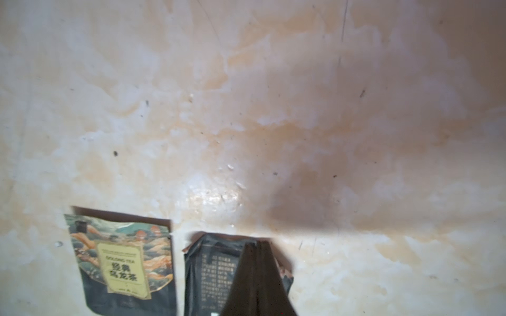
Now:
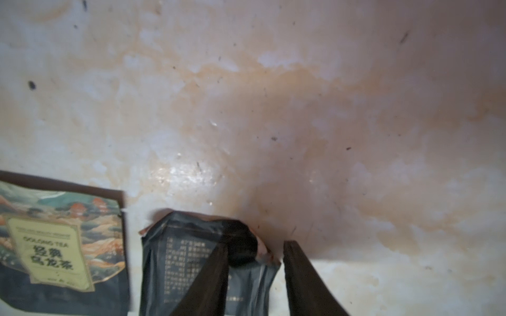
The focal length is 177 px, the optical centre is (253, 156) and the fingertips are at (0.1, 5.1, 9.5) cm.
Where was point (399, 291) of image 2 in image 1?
[409, 300]
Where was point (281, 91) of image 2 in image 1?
[276, 140]
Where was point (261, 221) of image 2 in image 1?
[273, 238]
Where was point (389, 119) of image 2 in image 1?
[364, 151]
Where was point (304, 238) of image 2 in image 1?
[310, 251]
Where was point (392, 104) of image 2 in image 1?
[364, 140]
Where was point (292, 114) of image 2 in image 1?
[286, 155]
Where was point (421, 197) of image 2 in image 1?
[408, 211]
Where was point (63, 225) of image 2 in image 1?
[131, 246]
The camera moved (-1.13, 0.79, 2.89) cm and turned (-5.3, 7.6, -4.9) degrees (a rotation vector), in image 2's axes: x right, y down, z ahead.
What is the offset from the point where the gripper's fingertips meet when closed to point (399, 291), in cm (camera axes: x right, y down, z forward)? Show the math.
In image 1: (409, 300)
Lens distortion: small
Without the rotation = (409, 300) rotated by (5.3, -7.6, 4.9) degrees = (354, 273)
Disparity in x = 354 - 399 = -45 px
Pixels from centre = 354 - 253 = 101 px
Depth = (focal length * move right - pixels from centre * move ahead) / disparity = (177 * (-1.13) - 101 * 2.89) / (-45) = (-200.01 - 291.89) / (-45) = -491.9 / (-45) = 10.9 cm
Right of the camera ≈ 9.0 cm
Down from the camera ≈ 7.8 cm
From the fingertips = (right, down, depth) - fingertips = (9.0, 7.8, 10.9) - (0.1, 5.1, 9.5) = (8.9, 2.7, 1.4) cm
Between the fingers? no
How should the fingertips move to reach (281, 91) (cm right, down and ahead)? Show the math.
In image 1: (276, 140)
Lens distortion: small, but non-square pixels can throw off triangulation
Depth ≈ 7.7 cm
Right of the camera ≈ 1.2 cm
Down from the camera ≈ -2.6 cm
From the fingertips = (right, down, depth) - fingertips = (1.2, -2.6, 7.7) - (0.1, 5.1, 9.5) = (1.1, -7.7, -1.8) cm
Between the fingers? no
